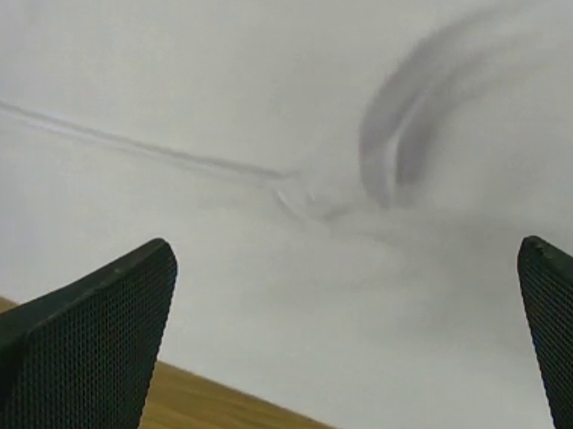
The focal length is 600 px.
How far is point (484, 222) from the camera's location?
0.240 m

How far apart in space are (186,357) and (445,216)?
0.162 metres

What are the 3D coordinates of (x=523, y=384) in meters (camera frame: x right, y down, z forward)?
(0.101, 0.073, 0.247)

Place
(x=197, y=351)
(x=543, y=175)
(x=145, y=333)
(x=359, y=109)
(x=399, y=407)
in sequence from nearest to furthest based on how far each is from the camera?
(x=145, y=333)
(x=543, y=175)
(x=359, y=109)
(x=399, y=407)
(x=197, y=351)

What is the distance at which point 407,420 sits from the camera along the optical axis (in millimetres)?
277

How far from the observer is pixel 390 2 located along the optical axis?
0.238 m

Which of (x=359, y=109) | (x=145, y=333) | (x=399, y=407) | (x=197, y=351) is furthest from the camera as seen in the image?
(x=197, y=351)

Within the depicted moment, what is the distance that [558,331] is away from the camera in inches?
4.49

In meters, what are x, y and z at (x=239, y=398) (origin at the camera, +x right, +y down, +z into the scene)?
(-0.023, 0.094, 0.319)

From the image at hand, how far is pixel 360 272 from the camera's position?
27.1 cm

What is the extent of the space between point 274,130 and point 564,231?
0.134m

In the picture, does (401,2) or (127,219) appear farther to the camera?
(127,219)

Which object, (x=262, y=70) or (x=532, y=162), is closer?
(x=532, y=162)

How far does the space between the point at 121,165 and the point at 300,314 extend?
0.121 m

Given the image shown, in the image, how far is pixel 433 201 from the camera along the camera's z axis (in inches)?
9.77

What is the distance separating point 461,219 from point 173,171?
14.6cm

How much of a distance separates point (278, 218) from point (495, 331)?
0.110 metres

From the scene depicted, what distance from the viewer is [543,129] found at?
221mm

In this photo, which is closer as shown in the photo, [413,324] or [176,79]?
[413,324]

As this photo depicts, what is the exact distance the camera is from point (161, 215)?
0.316 m

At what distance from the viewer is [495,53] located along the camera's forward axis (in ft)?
0.732

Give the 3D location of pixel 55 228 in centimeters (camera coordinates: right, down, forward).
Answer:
(-12.8, 0.7, 35.2)

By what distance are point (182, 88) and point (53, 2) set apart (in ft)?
0.294
